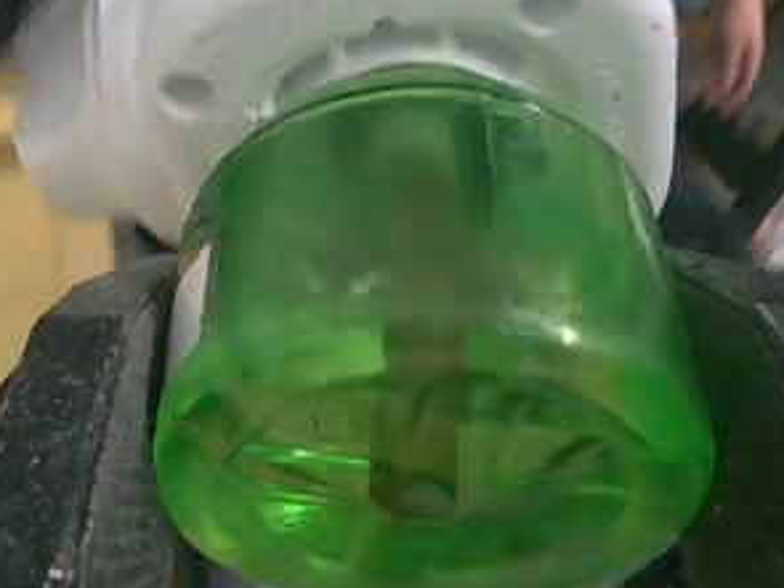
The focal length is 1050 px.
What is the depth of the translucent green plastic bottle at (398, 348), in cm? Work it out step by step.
Actual size ~ 3.9 cm
Endpoints: (163, 401), (671, 288)
Size in pixels = sqrt((671 - 163)**2 + (401 - 288)**2) = 520 px
Depth = focal length * actual size / size in pixels = 1050 * 3.9 / 520 = 7.9 cm
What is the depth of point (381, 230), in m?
0.07
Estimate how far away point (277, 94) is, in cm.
9.5
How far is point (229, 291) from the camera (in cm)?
7.6
